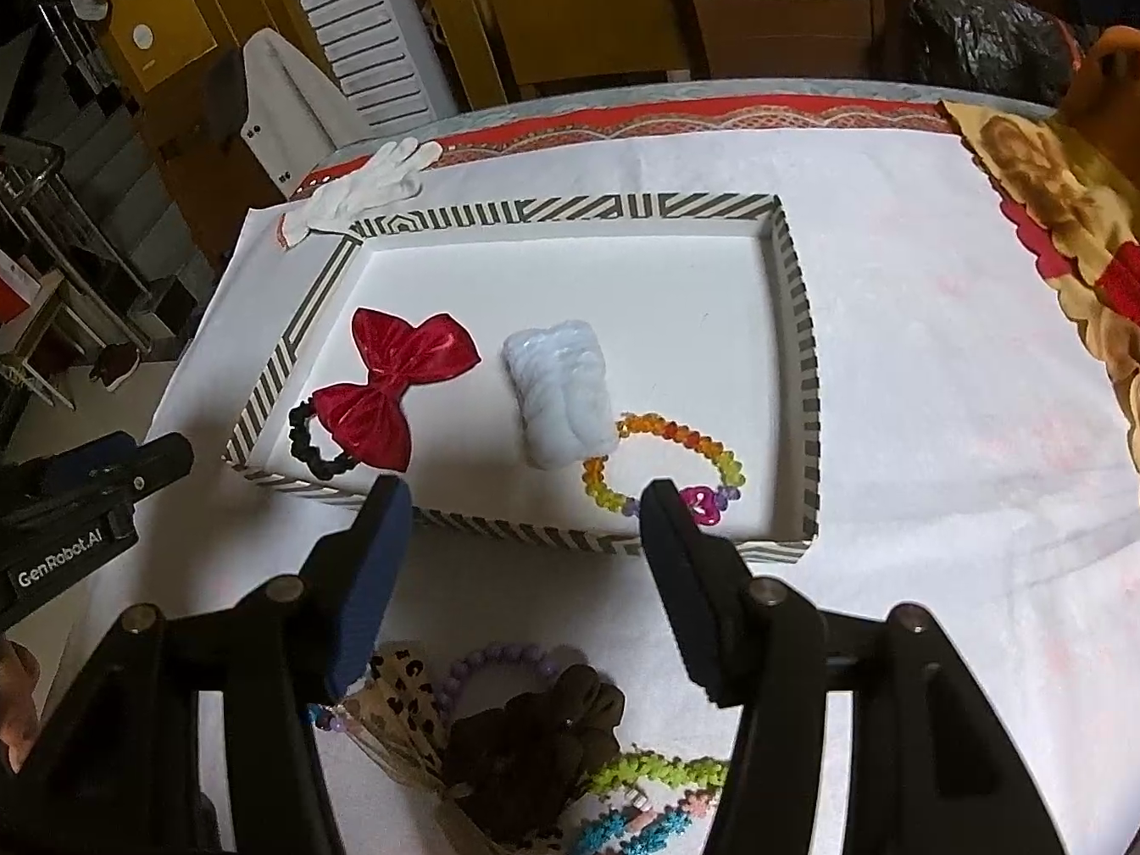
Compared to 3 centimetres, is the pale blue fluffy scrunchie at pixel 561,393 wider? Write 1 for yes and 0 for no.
1
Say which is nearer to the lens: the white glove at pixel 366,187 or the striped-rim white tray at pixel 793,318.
The striped-rim white tray is nearer.
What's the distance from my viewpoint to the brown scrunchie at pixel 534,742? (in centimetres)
16.7 centimetres or so.
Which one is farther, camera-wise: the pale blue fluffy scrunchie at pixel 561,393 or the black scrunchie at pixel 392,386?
The black scrunchie sits farther back.
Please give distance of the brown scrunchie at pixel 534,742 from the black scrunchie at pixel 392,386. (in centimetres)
Estimated: 21.3 centimetres.
